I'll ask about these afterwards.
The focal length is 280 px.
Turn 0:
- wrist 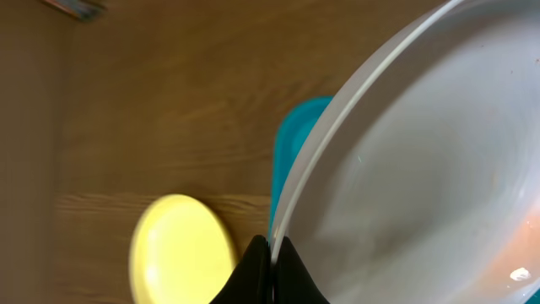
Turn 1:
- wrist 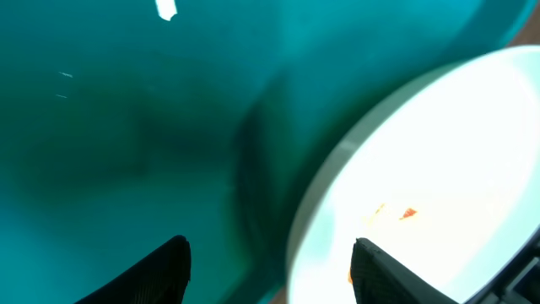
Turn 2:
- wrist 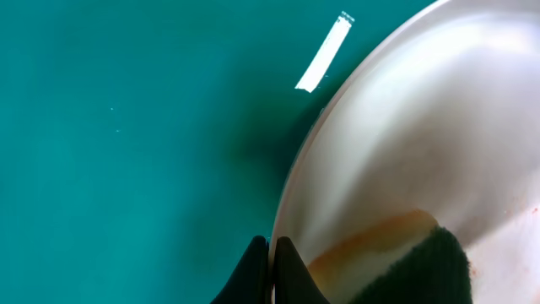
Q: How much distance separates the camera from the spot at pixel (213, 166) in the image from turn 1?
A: 12.3 centimetres
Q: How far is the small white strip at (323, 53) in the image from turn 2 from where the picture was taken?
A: 13.3 centimetres
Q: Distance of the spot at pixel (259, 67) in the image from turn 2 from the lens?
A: 13.6 centimetres
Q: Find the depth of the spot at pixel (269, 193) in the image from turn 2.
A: 14.5 centimetres
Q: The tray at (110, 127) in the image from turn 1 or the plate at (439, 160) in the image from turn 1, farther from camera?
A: The plate
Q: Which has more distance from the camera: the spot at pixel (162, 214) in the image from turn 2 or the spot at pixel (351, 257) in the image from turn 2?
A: The spot at pixel (162, 214) in the image from turn 2
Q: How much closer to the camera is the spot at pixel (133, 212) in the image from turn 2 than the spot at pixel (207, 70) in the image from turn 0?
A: 24.6 centimetres
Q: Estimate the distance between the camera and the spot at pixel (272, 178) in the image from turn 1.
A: 13.3 centimetres
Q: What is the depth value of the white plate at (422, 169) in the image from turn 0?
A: 10.7 centimetres
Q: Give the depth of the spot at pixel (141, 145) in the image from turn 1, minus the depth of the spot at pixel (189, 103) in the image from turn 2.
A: -2.8 centimetres
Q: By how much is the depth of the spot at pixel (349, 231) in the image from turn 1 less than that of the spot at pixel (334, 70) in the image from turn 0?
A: 14.8 centimetres
